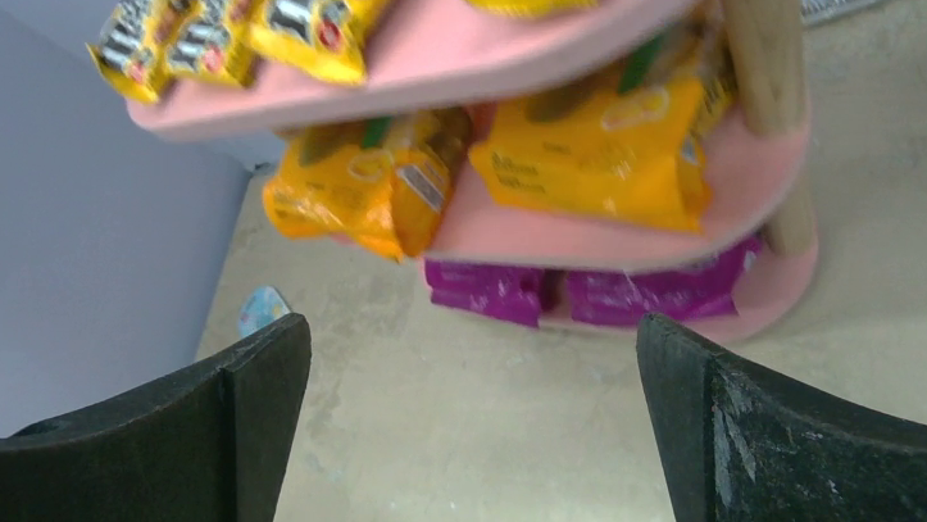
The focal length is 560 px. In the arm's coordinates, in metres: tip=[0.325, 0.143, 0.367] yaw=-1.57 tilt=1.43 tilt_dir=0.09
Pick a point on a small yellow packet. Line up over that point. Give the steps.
Small yellow packet: at (127, 53)
Where the gripper would land: (718, 484)
Offset right in the picture ≈ -0.217 m
Offset up in the picture ≈ 0.207 m
Picture right, in the arm's axes = (cos(yaw), sin(yaw)) = (cos(-1.57), sin(-1.57)) = (0.001, -1.000)
Picture up, in the arm's axes = (-sin(yaw), cos(yaw)) = (1.000, 0.001)
Move = offset right × picture right + offset up × picture up = -0.217 × (0.001, -1.000) + 0.207 × (1.000, 0.001) = (0.207, 0.217) m
Goal = tip + move = (0.325, 0.143) + (0.207, 0.217) = (0.532, 0.360) m
Length of the move = √(0.207² + 0.217²) = 0.300 m
Lined up to begin with (within 0.02 m)? 0.300 ≥ 0.02, so no
